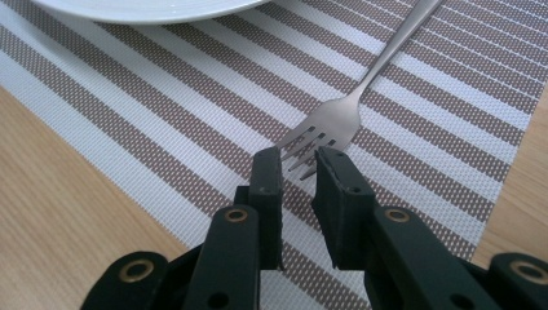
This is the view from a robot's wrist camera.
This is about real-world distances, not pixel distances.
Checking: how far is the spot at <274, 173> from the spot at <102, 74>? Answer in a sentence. The estimated distance from the spot at <102, 74> to the spot at <274, 173> is 12.8 centimeters.
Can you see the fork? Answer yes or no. yes
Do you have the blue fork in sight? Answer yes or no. no
